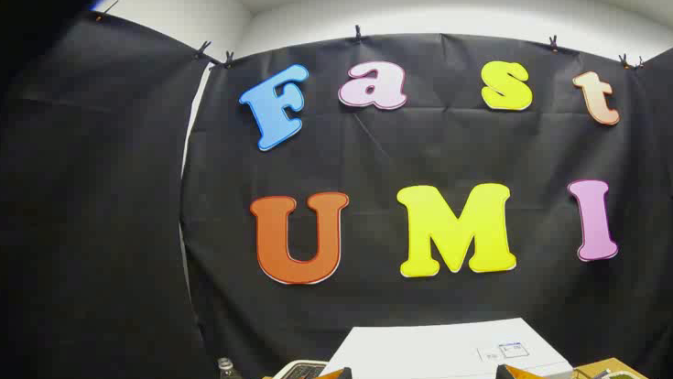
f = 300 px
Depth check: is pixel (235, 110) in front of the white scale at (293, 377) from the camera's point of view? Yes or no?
no
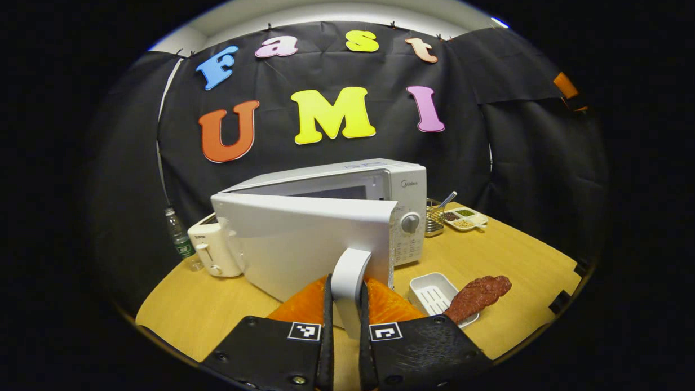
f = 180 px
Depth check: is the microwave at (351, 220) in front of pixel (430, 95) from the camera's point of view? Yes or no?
yes
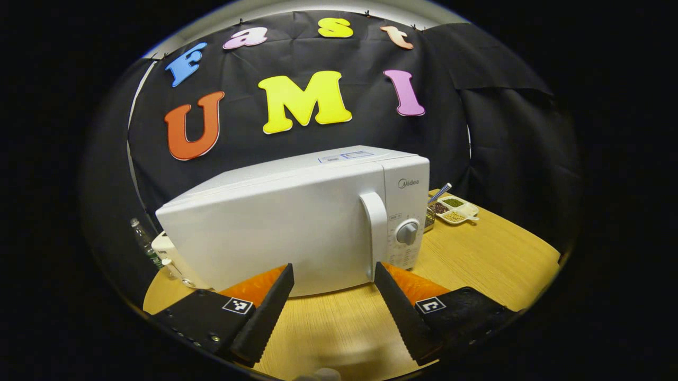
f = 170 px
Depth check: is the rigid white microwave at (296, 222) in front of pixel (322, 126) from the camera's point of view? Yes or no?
yes
